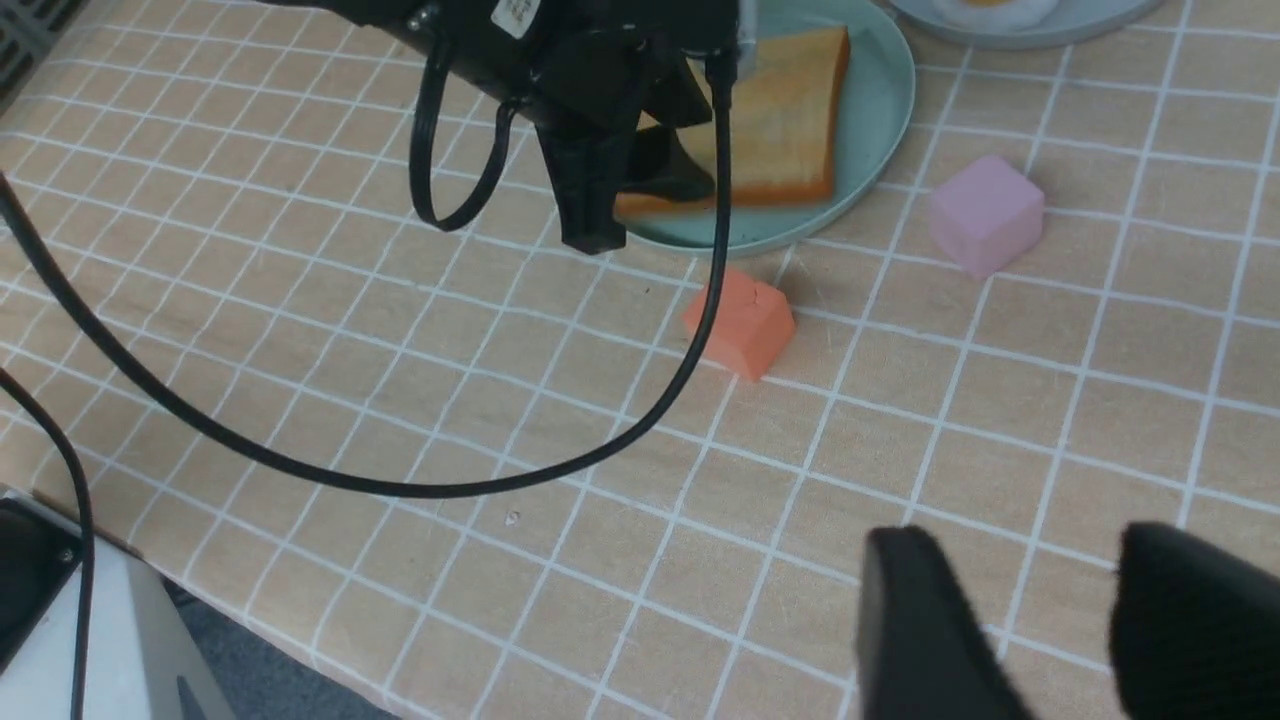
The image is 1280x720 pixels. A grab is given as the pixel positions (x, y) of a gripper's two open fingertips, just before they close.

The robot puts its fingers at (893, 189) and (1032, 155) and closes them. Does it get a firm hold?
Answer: No

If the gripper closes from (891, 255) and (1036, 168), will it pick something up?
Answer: Yes

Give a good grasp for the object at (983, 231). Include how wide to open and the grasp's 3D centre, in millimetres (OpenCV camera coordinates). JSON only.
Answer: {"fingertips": [[915, 255], [1058, 215]], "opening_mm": 65, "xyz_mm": [152, -66, 423]}

